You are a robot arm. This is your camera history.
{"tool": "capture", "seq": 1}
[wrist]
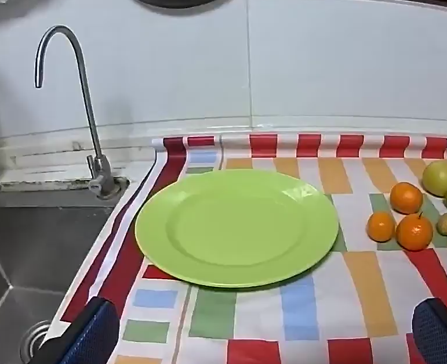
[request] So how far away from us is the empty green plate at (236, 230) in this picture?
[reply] 15.4 inches.
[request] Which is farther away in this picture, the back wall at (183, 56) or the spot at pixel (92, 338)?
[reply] The back wall at (183, 56).
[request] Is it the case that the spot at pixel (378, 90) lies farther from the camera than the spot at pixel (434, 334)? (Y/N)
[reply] Y.
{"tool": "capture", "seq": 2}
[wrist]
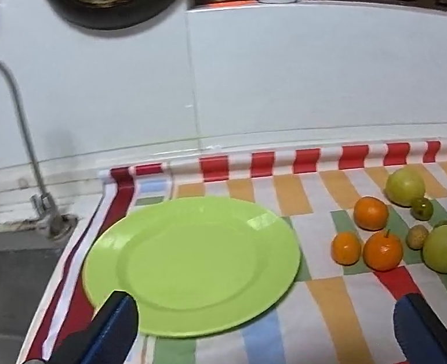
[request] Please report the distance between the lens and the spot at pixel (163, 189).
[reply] 20.7 inches.
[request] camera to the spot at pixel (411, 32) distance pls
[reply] 17.7 inches.
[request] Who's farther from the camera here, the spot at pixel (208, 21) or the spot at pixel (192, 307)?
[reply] The spot at pixel (208, 21).
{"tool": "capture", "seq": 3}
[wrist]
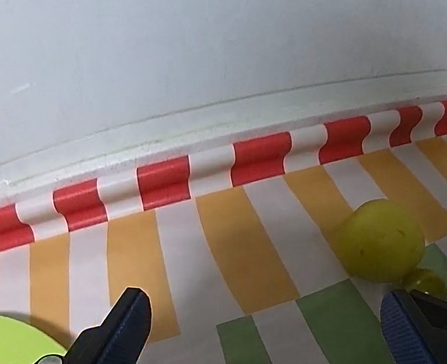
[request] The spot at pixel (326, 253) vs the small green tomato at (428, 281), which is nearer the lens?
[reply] The small green tomato at (428, 281).
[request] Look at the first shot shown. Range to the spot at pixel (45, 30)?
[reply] 20.0 inches.
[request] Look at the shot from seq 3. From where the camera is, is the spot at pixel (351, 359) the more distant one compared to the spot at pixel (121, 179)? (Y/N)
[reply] N.
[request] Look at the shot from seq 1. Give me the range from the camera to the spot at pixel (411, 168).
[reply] 19.5 inches.
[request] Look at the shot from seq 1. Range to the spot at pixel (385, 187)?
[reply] 17.9 inches.
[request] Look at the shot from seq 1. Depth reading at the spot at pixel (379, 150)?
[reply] 20.6 inches.
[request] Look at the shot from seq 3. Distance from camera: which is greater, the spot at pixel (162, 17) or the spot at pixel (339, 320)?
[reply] The spot at pixel (162, 17).
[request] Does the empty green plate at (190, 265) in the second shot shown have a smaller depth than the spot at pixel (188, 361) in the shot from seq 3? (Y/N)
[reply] N.
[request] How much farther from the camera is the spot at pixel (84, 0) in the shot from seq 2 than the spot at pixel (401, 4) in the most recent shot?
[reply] 5.6 inches.
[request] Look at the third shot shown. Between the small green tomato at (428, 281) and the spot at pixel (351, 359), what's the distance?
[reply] 2.4 inches.
